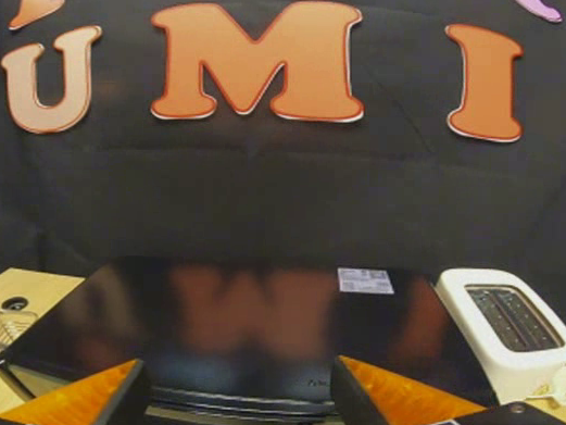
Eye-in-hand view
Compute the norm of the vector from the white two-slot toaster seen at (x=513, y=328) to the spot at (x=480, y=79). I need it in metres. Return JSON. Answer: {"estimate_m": 0.544}
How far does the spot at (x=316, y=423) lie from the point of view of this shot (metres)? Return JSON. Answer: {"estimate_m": 0.175}
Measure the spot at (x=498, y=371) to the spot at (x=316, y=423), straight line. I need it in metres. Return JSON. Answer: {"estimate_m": 0.197}
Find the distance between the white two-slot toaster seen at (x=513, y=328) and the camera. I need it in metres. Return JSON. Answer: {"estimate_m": 0.310}
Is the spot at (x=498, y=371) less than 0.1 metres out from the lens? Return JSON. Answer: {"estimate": false}
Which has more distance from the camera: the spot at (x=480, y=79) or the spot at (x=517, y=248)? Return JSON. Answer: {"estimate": "spot at (x=517, y=248)"}
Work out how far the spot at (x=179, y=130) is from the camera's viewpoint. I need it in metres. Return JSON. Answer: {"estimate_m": 0.680}
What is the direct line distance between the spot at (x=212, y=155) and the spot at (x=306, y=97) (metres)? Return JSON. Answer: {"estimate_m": 0.228}
